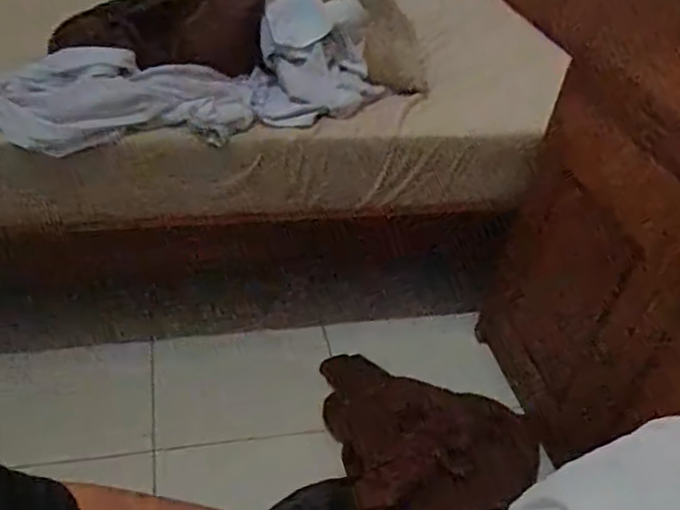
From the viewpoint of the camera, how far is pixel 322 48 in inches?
48.25

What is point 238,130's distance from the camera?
1.18 meters

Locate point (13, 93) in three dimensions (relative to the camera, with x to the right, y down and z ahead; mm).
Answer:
(-540, -268, 1051)

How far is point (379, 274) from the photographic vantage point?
1489mm

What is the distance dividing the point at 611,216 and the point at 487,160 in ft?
0.97

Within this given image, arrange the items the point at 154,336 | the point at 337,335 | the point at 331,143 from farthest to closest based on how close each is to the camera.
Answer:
the point at 337,335
the point at 154,336
the point at 331,143

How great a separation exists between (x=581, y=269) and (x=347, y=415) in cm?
59.6

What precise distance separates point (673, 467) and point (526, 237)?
886mm

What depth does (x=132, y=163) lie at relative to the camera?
1146mm

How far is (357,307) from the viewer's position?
5.049 ft

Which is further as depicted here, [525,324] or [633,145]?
[525,324]

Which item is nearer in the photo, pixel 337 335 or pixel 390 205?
pixel 390 205

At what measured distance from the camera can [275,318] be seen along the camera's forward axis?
1.47 metres

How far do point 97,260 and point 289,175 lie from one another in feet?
1.31

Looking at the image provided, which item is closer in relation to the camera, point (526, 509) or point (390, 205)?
point (526, 509)

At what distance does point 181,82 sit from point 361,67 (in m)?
0.35

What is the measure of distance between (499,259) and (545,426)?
377 mm

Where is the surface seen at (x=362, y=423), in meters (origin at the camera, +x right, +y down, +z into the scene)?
(0.046, 0.342, 1.313)

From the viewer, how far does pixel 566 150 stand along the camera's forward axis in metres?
1.31

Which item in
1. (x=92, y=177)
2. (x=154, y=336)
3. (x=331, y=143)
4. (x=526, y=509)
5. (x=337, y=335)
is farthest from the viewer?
(x=337, y=335)

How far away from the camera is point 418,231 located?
1417 mm

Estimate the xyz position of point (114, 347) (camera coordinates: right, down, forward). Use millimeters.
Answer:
(-472, 193, 1343)

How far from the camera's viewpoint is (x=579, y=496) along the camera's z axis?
1.836 feet
